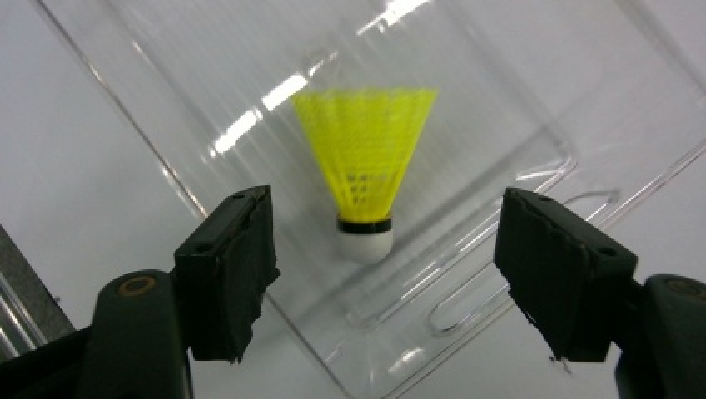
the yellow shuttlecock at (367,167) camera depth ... 15.2cm
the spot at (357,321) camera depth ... 19.2cm
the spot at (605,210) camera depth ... 19.4cm
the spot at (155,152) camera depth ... 19.3cm
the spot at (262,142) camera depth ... 19.3cm
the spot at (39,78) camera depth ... 19.2cm
